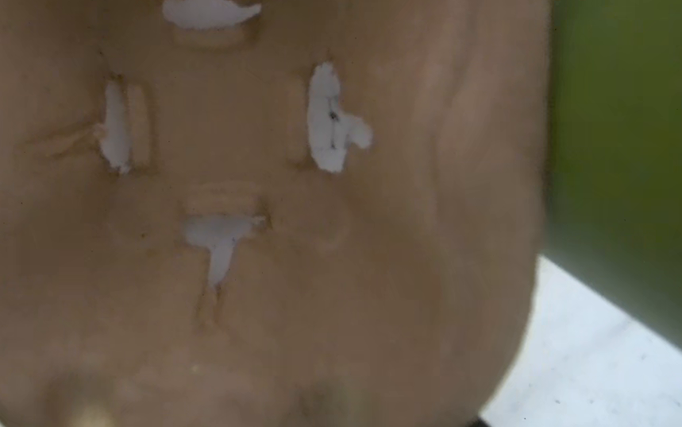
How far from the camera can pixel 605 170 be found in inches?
2.97

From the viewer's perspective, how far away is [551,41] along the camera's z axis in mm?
84

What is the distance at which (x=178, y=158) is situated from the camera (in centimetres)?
11.3

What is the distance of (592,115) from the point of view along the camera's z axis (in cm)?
7.6

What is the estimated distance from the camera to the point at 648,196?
70mm

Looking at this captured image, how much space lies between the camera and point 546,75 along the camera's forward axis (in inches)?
3.16

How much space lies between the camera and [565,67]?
0.080 m

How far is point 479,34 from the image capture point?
0.075 metres

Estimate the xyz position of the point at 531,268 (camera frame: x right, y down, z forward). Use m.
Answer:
(0.025, 0.006, 0.085)

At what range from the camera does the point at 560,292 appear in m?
0.170
